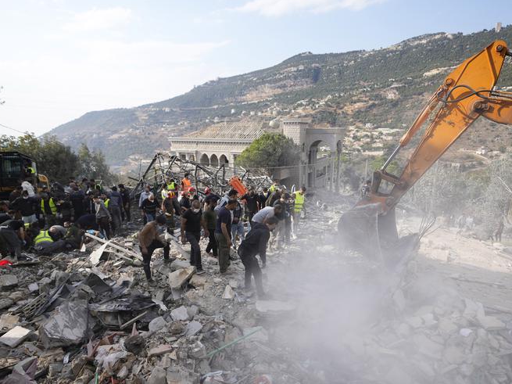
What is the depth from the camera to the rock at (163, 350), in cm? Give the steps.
Edge pixels: (150, 352), (173, 347)
True size across the view ≈ 27.6 cm
Size in the image = sqrt((173 - 150)^2 + (352 - 347)^2) = 24 px
Focal length ≈ 300 px
Depth = focal length * true size / size in the image = 300 * 27.6 / 24 = 345.0 cm
